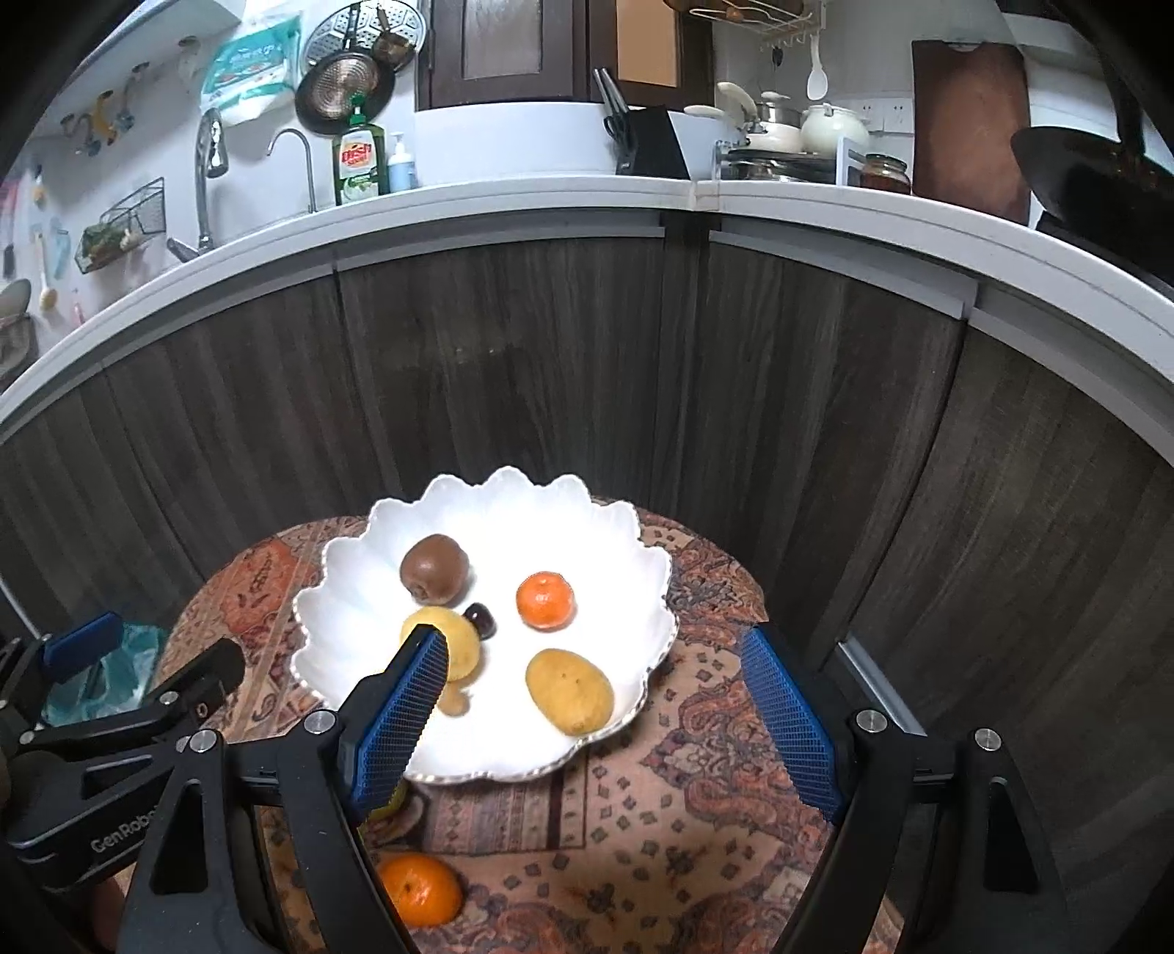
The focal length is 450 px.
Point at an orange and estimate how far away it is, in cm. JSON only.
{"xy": [544, 594], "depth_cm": 33.5}
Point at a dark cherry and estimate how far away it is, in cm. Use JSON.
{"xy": [483, 621], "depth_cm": 33.3}
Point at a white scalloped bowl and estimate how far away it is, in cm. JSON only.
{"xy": [515, 528], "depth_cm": 41.0}
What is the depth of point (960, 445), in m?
0.24
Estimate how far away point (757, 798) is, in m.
0.23
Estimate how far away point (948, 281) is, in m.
0.20
